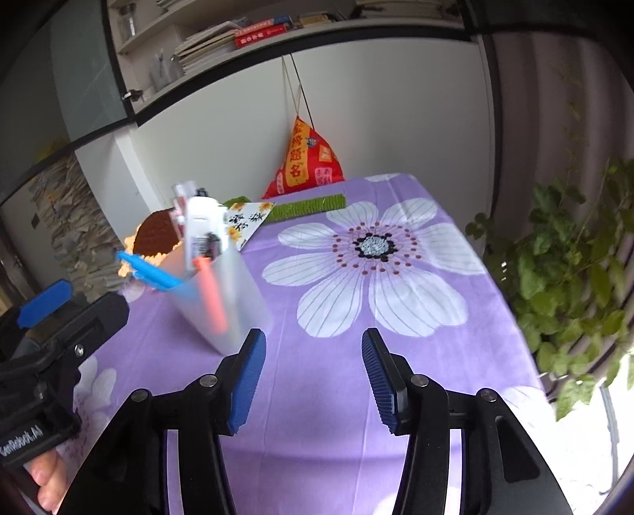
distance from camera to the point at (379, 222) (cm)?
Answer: approx. 30.6 cm
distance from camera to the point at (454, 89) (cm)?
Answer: approx. 43.2 cm
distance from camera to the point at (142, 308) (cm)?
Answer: approx. 30.5 cm
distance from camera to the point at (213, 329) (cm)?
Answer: approx. 18.0 cm
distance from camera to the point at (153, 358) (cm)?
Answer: approx. 22.3 cm
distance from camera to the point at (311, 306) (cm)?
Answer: approx. 23.1 cm
